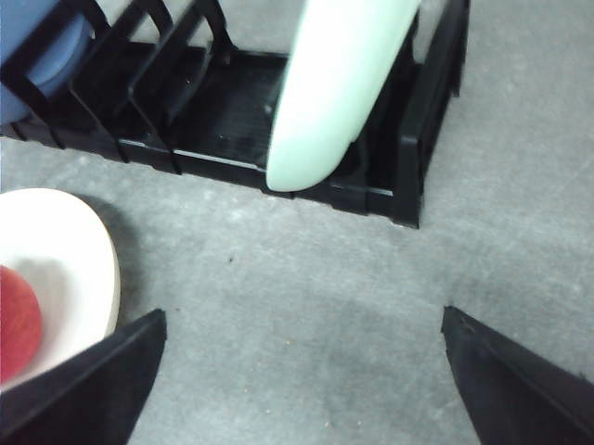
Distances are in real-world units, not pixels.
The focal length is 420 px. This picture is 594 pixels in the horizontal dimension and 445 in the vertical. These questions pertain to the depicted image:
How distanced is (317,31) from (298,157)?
5.3 cm

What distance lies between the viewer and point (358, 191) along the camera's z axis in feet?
0.811

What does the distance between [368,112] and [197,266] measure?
158mm

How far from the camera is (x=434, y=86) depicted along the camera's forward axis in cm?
19.9

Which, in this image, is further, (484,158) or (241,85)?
(241,85)

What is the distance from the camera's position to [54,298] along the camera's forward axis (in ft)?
0.946

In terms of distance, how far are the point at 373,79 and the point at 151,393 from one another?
0.672 feet

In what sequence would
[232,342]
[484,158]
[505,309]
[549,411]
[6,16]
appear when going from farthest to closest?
1. [6,16]
2. [484,158]
3. [232,342]
4. [505,309]
5. [549,411]

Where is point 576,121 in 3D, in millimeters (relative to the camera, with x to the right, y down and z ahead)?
(169, -62, 261)

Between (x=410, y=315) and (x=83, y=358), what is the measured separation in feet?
0.561

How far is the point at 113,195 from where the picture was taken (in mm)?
322

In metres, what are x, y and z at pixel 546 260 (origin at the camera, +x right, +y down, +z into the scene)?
(0.128, 0.021, 0.225)

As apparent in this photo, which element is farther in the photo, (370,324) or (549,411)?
(370,324)

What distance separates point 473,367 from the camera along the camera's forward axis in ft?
0.347

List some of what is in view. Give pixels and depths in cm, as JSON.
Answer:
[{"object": "white plate", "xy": [80, 256], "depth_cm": 28.9}]

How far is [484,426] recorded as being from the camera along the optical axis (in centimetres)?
10.2

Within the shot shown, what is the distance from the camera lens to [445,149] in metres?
0.273

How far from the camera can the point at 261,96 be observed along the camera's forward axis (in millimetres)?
331
